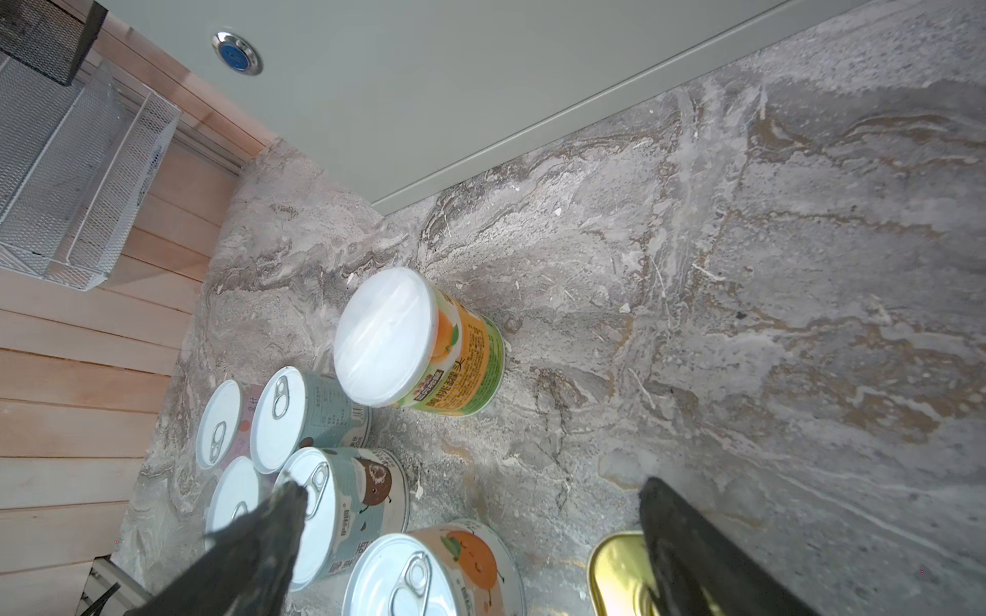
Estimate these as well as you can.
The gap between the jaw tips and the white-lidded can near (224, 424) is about 32.3 cm.
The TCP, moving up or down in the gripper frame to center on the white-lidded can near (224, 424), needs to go 15.2 cm down.
